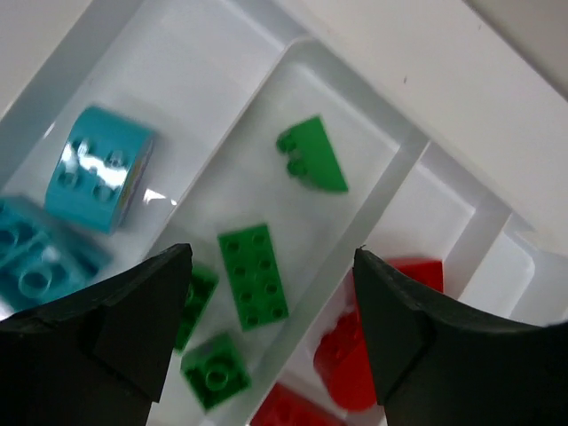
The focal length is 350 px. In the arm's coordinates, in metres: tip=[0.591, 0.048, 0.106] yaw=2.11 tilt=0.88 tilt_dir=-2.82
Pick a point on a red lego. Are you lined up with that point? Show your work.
Red lego: at (285, 407)
Spot straight below the gripper: (247, 240)
Offset right in the picture ~ 0.023 m
Offset up in the picture ~ -0.105 m
Picture right, in the arm's axes = (cos(yaw), sin(yaw)) = (cos(2.11), sin(2.11)) = (-0.513, 0.858)
Picture up, in the arm's axes = (-sin(yaw), cos(yaw)) = (-0.858, -0.513)
Move = offset right * picture right + offset up * picture up = 0.023 * (-0.513, 0.858) + (-0.105) * (-0.858, -0.513) = (0.078, 0.074) m
Goal = tip + move = (0.591, 0.048) + (0.078, 0.074) = (0.669, 0.122) m
Length of the move = sqrt(0.078**2 + 0.074**2) = 0.108 m
Lined up (within 0.02 m)? 0.108 >= 0.02, so no
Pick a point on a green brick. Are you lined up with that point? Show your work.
Green brick: at (247, 250)
Spot straight below the gripper: (247, 240)
Offset right in the picture ~ 0.000 m
Offset up in the picture ~ -0.006 m
Picture right, in the arm's axes = (cos(yaw), sin(yaw)) = (cos(2.11), sin(2.11)) = (-0.513, 0.858)
Picture up, in the arm's axes = (-sin(yaw), cos(yaw)) = (-0.858, -0.513)
Move = offset right * picture right + offset up * picture up = 0.000 * (-0.513, 0.858) + (-0.006) * (-0.858, -0.513) = (0.005, 0.003) m
Goal = tip + move = (0.591, 0.048) + (0.005, 0.003) = (0.596, 0.051) m
Length of the move = sqrt(0.005**2 + 0.003**2) = 0.006 m
Lined up (within 0.02 m)? 0.006 < 0.02, so yes
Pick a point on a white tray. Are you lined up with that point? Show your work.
White tray: at (217, 73)
Spot straight below the gripper: (247, 240)
Offset right in the picture ~ -0.017 m
Offset up in the picture ~ 0.101 m
Picture right, in the arm's axes = (cos(yaw), sin(yaw)) = (cos(2.11), sin(2.11)) = (-0.513, 0.858)
Picture up, in the arm's axes = (-sin(yaw), cos(yaw)) = (-0.858, -0.513)
Move = offset right * picture right + offset up * picture up = -0.017 * (-0.513, 0.858) + 0.101 * (-0.858, -0.513) = (-0.078, -0.066) m
Goal = tip + move = (0.591, 0.048) + (-0.078, -0.066) = (0.513, -0.018) m
Length of the move = sqrt((-0.078)**2 + (-0.066)**2) = 0.102 m
Lined up (within 0.02 m)? 0.102 >= 0.02, so no
